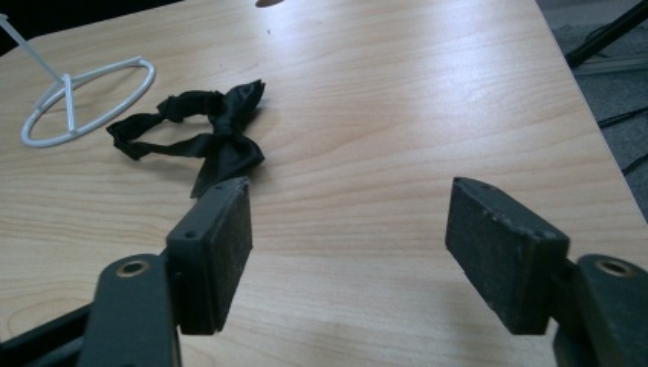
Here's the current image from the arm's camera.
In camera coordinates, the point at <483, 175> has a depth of 15 centimetres.
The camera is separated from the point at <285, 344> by 13 centimetres.
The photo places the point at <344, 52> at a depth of 26 centimetres.
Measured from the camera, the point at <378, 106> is 20 centimetres away.
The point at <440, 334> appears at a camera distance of 11 centimetres.
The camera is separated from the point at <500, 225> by 7 centimetres.
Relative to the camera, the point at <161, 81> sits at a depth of 32 centimetres.
